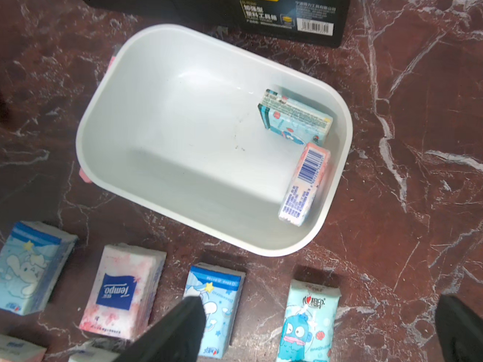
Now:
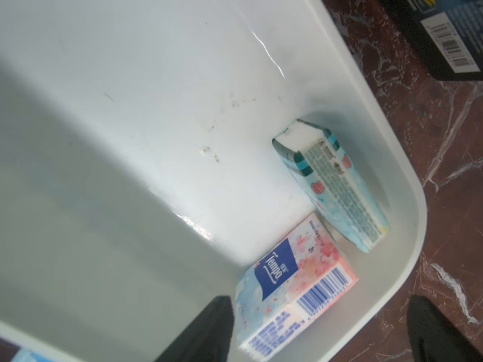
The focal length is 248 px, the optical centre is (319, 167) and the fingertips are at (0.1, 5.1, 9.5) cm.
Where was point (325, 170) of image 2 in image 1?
[275, 105]
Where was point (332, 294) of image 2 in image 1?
[317, 166]
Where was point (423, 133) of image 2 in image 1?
[352, 77]
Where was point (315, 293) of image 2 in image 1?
[306, 169]
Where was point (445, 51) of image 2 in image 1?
[317, 31]
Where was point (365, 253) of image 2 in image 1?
[324, 135]
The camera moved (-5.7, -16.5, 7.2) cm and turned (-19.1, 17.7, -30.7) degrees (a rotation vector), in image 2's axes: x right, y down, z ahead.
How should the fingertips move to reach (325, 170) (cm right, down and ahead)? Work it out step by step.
Same point in image 1: (275, 105)
Lens distortion: small
Corrected for the turn = (275, 105) rotated by (19.1, -17.7, 30.7) degrees = (253, -45)
Disparity in y = -45 − 170 = -215 px
Pixels from centre = -45 − 167 = -212 px
Depth = (focal length × move down − pixels from centre × move ahead) / disparity = (248 × (-16.5) − (-212) × 7.2) / (-215) = (-4092 − (-1526.4)) / (-215) = -2565.6 / (-215) = 11.9 cm
Right of the camera = (x − centre x) × depth / focal length = (325 − 319) × 11.9 / 248 = 0.3 cm
Down from the camera = (y − centre y) × depth / focal length = (170 − 167) × 11.9 / 248 = 0.1 cm
From the fingertips = (right, down, depth) − fingertips = (0.3, 0.1, 11.9) − (0.1, 5.1, 9.5) = (0.2, -5.0, 2.4) cm
Between the fingers? no
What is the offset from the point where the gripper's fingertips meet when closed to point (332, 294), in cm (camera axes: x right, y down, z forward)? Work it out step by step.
Same point in image 1: (317, 166)
Lens distortion: small
Corrected for the turn = (317, 166) rotated by (19.1, -17.7, 30.7) degrees = (263, 58)
Disparity in y = 58 − 294 = -236 px
Pixels from centre = 58 − 167 = -109 px
Depth = (focal length × move down − pixels from centre × move ahead) / disparity = (248 × (-16.5) − (-109) × 7.2) / (-236) = (-4092 − (-784.8)) / (-236) = -3307.2 / (-236) = 14.0 cm
Right of the camera ≈ 0.8 cm
Down from the camera ≈ 6.7 cm
From the fingertips = (right, down, depth) − fingertips = (0.8, 6.7, 14.0) − (0.1, 5.1, 9.5) = (0.7, 1.6, 4.5) cm
Between the fingers? no
